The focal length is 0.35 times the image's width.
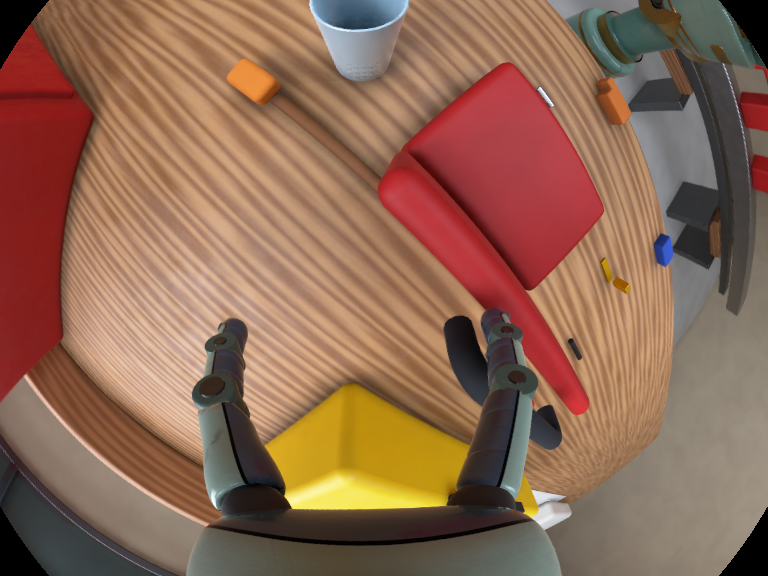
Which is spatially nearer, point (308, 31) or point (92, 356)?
point (308, 31)

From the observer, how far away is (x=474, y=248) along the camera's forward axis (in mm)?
92

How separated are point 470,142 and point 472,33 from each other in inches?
7.22

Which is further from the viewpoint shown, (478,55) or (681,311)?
(681,311)

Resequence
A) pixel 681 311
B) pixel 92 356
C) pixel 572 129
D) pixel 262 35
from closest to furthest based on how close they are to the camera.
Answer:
pixel 262 35 → pixel 572 129 → pixel 92 356 → pixel 681 311

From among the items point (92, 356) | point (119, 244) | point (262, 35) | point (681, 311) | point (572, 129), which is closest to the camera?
point (262, 35)

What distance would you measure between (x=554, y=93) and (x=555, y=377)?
0.360 meters

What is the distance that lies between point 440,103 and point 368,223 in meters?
0.170

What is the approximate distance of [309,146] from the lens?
26.6 centimetres

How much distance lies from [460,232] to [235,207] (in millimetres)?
301

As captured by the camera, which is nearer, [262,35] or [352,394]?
[262,35]

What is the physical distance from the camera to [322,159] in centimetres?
27.3

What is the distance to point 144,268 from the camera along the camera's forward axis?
306 mm

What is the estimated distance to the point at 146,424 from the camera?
1.575 feet

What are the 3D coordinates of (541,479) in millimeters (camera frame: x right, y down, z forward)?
(613, 745, 718)

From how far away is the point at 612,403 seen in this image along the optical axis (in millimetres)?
546

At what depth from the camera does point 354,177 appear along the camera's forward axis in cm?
28.5

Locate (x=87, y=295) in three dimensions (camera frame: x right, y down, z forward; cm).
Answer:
(-63.4, 1.6, 31.2)

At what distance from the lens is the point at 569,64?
8.51 inches

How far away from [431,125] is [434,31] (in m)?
0.161

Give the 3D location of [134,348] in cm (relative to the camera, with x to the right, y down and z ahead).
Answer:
(-51.6, 12.5, 36.8)

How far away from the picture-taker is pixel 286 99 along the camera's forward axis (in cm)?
22.9

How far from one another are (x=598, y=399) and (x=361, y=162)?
31.39 inches
